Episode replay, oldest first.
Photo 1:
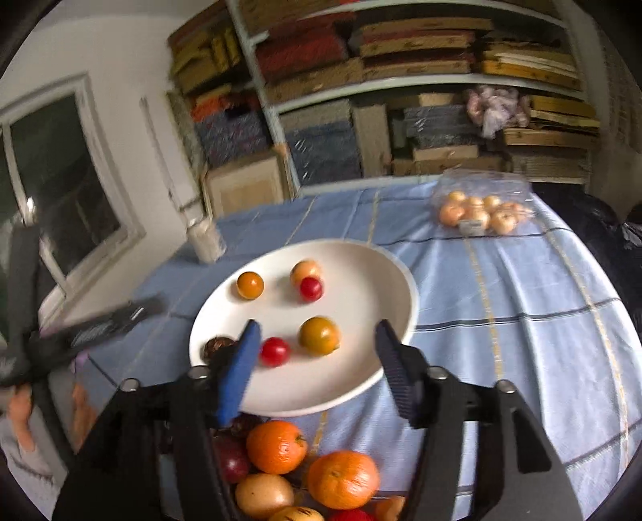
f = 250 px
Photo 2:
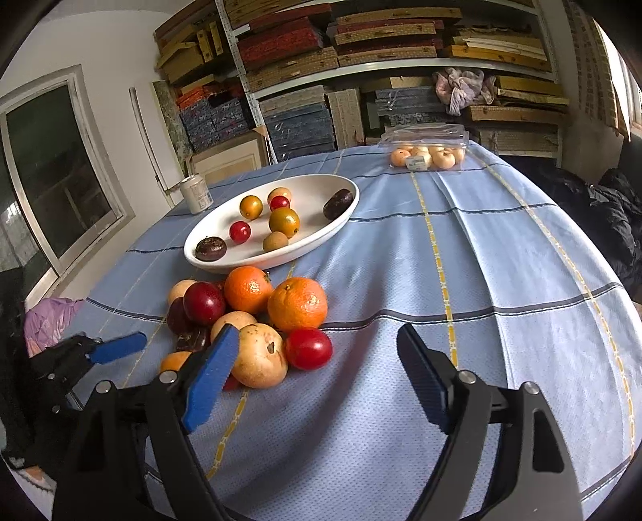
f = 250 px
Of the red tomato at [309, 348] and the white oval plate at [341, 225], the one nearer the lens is the red tomato.
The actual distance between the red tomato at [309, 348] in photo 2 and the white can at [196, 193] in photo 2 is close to 0.50 meters.
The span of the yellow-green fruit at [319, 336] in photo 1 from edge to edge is 0.04 meters.
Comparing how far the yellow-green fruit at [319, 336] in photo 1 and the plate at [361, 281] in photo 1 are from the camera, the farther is the plate.
